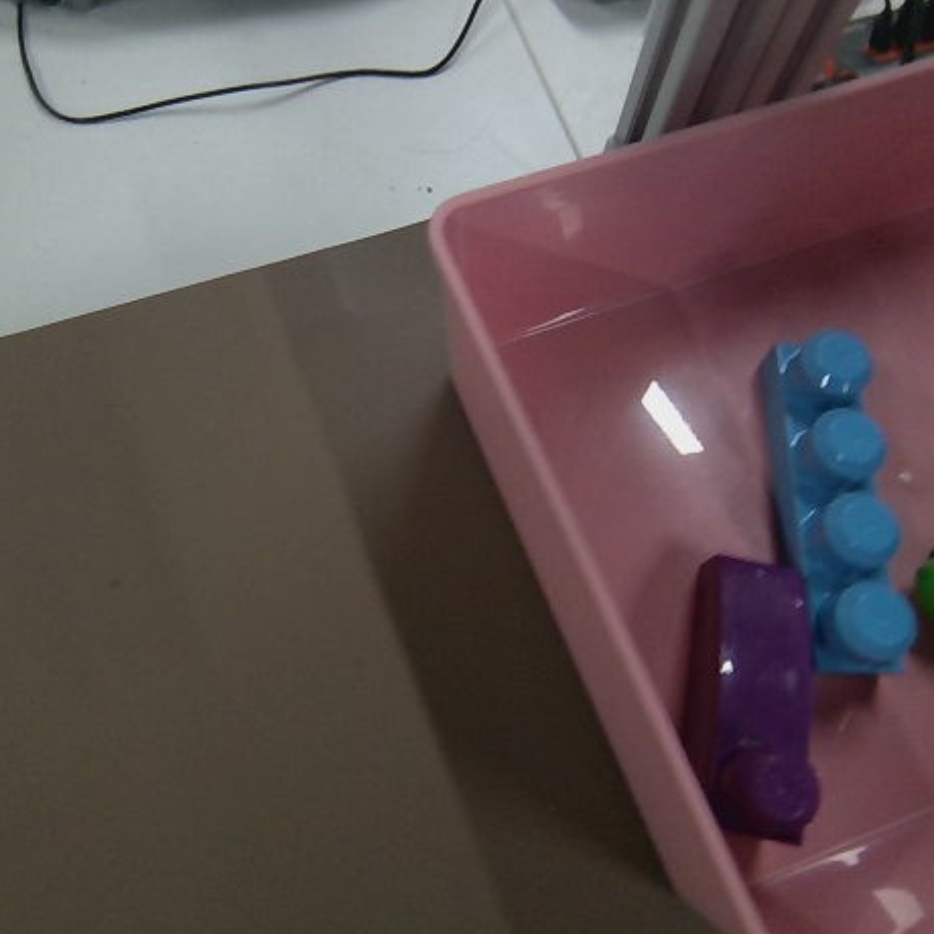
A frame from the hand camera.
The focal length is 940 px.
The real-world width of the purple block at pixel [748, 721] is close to 0.041 m.
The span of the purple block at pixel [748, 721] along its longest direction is 0.091 m.
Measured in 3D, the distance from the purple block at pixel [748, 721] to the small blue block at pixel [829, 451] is 0.102 m.
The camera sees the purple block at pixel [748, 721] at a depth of 0.310 m.
